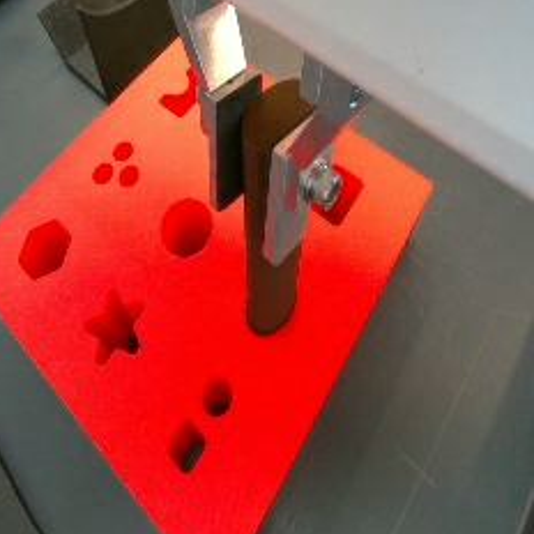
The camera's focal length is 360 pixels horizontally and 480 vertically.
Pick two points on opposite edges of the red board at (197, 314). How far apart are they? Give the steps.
True span: about 23.4 cm
Edge pixels: (6, 213), (332, 385)
Span in pixels = sqrt((332 - 6)^2 + (385 - 213)^2) = 369 px
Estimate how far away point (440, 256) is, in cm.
27.4
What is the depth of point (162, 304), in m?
0.218
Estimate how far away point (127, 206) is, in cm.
24.7
